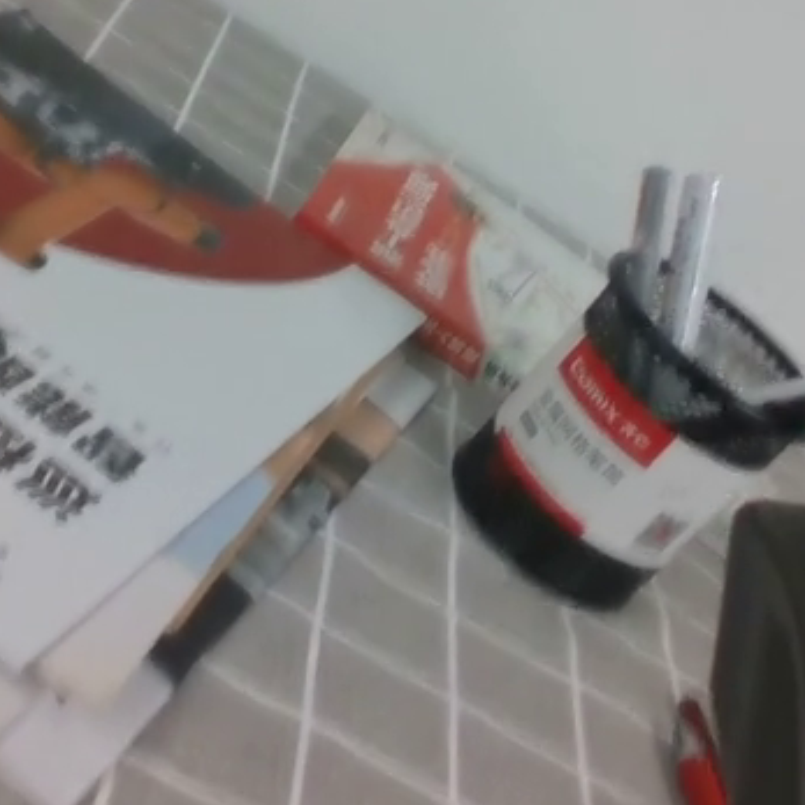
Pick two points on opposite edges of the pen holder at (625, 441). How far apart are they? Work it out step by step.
Actual size ≈ 12.8 cm
Edges: (525, 572), (737, 309)
Size in the image = sqrt((737 - 525)^2 + (572 - 309)^2) = 338 px
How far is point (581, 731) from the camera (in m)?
0.443
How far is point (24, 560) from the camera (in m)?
0.337
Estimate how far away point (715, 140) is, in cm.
78.4
